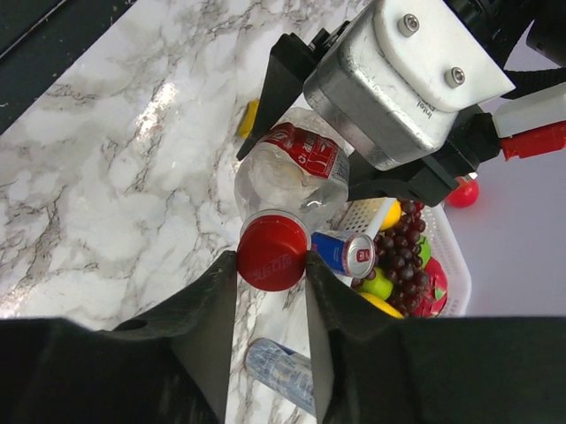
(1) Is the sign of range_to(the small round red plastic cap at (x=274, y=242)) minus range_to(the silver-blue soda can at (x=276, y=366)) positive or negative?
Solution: negative
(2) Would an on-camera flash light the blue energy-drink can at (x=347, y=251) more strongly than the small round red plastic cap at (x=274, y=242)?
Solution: no
